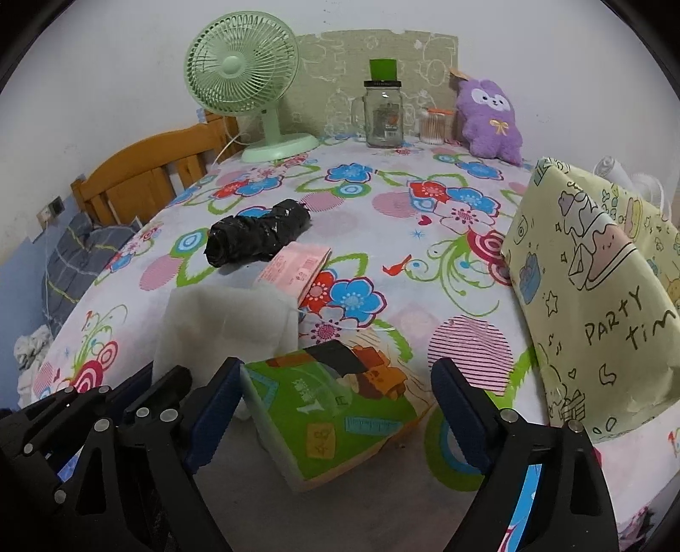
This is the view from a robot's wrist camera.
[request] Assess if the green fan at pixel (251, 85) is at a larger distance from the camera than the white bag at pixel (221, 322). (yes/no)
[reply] Yes
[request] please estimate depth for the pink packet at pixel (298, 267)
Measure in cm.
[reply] 19.5 cm
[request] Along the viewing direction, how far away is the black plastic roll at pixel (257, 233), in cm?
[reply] 20.4 cm
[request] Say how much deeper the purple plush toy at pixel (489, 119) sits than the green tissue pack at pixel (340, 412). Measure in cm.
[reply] 28.1 cm
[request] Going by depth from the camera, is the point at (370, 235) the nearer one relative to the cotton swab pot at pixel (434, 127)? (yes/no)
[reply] Yes
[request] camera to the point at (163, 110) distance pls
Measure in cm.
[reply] 51.0 cm
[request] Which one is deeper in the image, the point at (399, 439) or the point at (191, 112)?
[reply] The point at (191, 112)
